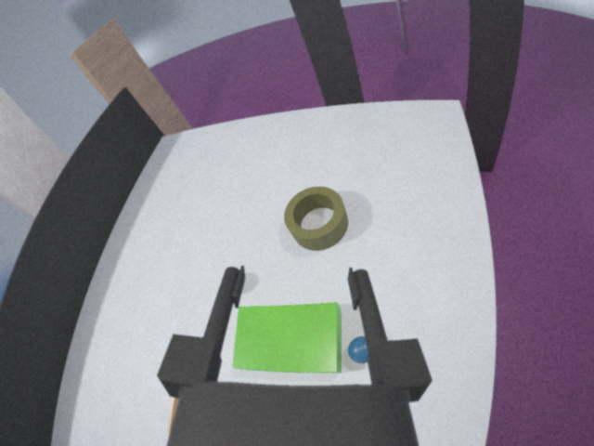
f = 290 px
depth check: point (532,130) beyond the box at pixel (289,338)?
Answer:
yes
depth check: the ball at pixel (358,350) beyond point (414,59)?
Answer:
no
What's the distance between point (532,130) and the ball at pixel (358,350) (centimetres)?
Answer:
205.9 cm
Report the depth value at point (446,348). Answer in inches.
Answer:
14.4 in
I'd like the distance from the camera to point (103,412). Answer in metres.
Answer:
0.467 m
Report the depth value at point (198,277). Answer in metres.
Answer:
0.580 m
